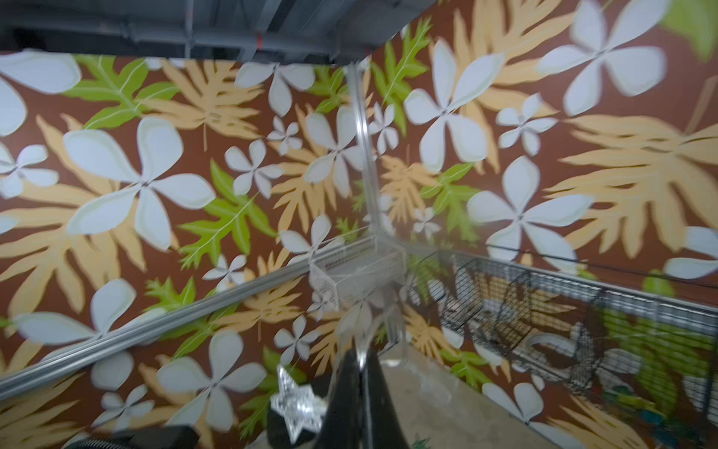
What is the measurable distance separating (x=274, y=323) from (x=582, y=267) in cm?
74.2

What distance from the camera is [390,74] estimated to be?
0.692m

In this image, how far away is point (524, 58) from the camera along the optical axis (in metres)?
0.436

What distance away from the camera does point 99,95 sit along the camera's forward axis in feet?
1.630

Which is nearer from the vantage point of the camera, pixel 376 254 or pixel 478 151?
pixel 478 151

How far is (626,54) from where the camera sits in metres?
0.342

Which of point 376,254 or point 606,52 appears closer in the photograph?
point 606,52

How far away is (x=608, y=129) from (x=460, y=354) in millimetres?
636

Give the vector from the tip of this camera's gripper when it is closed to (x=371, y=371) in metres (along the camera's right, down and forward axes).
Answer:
(0.004, -0.006, -0.014)

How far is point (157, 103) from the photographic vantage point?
21.60 inches

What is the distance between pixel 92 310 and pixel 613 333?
99.9 centimetres

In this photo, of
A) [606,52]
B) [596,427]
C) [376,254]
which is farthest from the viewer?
[376,254]

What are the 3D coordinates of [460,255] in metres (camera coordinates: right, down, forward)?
(0.261, 0.075, 0.635)

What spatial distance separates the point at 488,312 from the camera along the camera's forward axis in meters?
0.643

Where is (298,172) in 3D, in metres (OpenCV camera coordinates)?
(-0.174, -0.142, 0.746)

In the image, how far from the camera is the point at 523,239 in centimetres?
52.1

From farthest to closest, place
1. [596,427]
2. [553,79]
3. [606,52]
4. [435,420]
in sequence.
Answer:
[435,420]
[596,427]
[553,79]
[606,52]

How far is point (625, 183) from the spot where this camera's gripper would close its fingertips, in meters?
0.503

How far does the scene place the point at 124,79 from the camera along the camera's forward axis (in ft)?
1.693

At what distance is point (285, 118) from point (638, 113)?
2.317 ft

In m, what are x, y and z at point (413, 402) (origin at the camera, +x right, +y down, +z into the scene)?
(0.163, 0.484, 0.730)

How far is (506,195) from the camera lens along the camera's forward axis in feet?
1.727

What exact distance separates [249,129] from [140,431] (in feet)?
1.917

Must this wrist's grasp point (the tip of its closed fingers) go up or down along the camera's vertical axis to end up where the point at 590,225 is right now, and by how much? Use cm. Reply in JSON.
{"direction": "up", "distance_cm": 4.7}

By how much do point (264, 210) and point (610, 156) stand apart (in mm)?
719

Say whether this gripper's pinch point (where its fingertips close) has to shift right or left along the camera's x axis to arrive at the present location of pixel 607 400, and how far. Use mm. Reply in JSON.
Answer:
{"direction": "right", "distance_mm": 363}

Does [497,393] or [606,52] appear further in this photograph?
[497,393]
